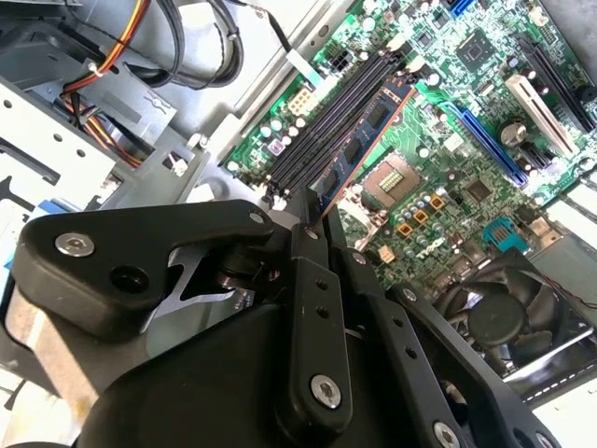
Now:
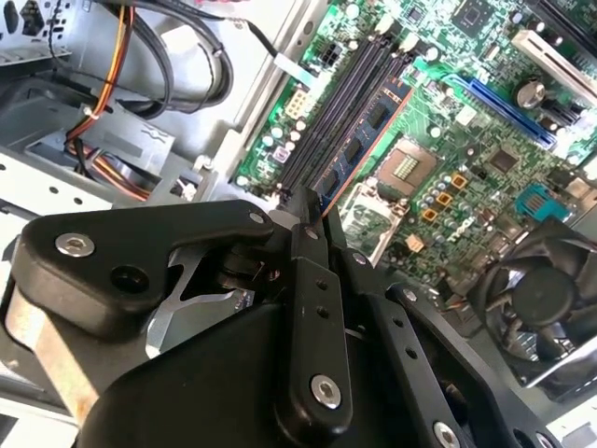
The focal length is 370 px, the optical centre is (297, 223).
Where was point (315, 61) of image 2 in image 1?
[325, 63]
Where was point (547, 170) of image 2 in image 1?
[515, 206]
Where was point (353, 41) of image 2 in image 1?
[364, 52]
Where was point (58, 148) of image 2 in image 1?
[48, 99]
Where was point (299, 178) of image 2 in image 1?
[289, 174]
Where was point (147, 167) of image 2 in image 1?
[143, 135]
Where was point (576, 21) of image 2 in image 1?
[562, 76]
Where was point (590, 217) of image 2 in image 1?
[545, 255]
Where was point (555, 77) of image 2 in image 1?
[536, 123]
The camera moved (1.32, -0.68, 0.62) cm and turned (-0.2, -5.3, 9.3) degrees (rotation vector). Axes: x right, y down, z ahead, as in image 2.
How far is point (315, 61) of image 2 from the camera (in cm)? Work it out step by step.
Match in image 1: (325, 63)
Lens distortion: small
Corrected for the turn = (325, 63) rotated by (0.2, 5.3, -9.3) degrees = (333, 55)
Parallax in x = 333 - 315 = 18 px
Pixels from centre = 333 - 297 = 36 px
Depth = (focal length × move right - pixels from centre × move ahead) / parallax = (370 × 1.32 - 36 × 0.62) / 18 = (488.4 - 22.32) / 18 = 466.08 / 18 = 25.9 cm
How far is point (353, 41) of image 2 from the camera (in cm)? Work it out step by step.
Match in image 1: (364, 52)
Lens distortion: small
Corrected for the turn = (364, 52) rotated by (0.2, 5.3, -9.3) degrees = (371, 36)
Parallax in x = 371 - 353 = 18 px
Pixels from centre = 371 - 297 = 74 px
Depth = (focal length × move right - pixels from centre × move ahead) / parallax = (370 × 1.32 - 74 × 0.62) / 18 = (488.4 - 45.88) / 18 = 442.52 / 18 = 24.6 cm
